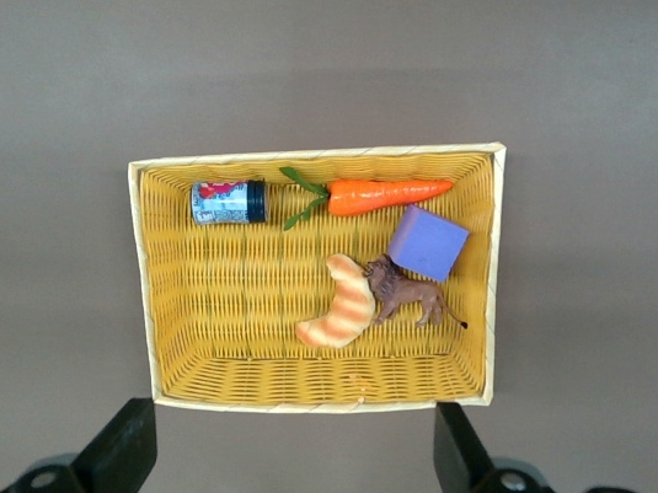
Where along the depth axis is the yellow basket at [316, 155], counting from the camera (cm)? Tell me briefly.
Somewhere near 48.7 centimeters.
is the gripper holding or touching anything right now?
No, the gripper isn't holding or touching anything.
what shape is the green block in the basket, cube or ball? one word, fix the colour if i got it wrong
Purple
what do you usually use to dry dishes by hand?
a dish towel
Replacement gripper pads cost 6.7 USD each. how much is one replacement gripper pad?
One replacement gripper pad costs 6.7 USD.
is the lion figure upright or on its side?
on its side
